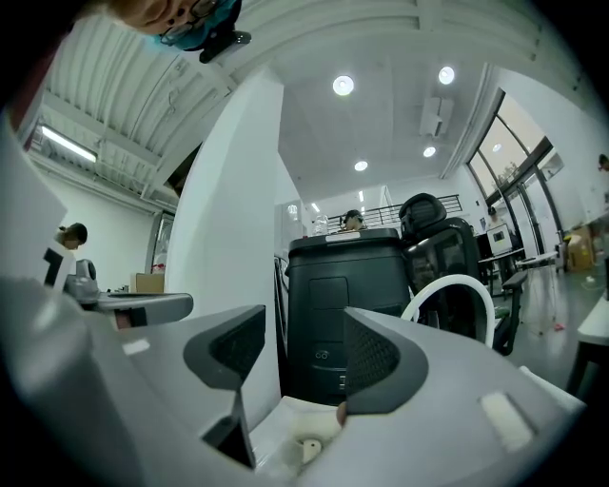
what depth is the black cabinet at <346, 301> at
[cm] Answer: 51 centimetres
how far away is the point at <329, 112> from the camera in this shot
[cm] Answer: 326 centimetres
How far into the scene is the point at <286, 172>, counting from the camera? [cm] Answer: 305 centimetres
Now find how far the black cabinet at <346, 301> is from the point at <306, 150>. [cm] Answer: 518 centimetres
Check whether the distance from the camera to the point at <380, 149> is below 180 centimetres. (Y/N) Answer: N
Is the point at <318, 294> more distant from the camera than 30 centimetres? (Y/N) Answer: Y
